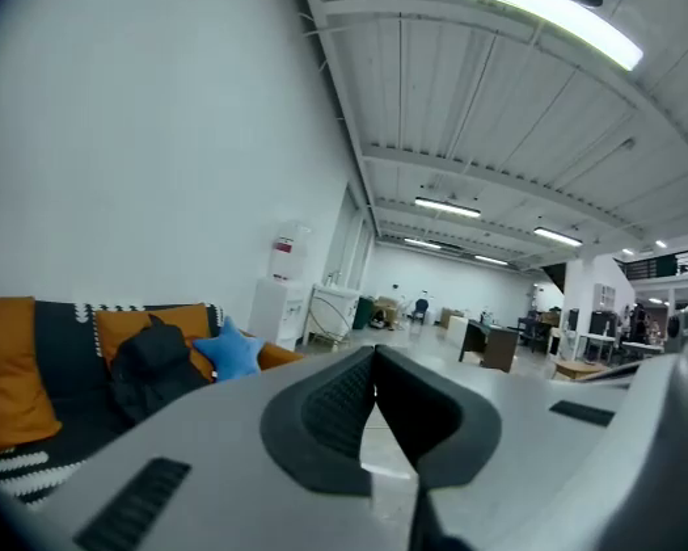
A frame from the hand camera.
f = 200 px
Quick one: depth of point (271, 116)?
105 cm
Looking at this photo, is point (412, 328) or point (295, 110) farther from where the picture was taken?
Point (412, 328)
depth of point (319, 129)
163 cm
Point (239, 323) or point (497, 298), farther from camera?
Point (497, 298)
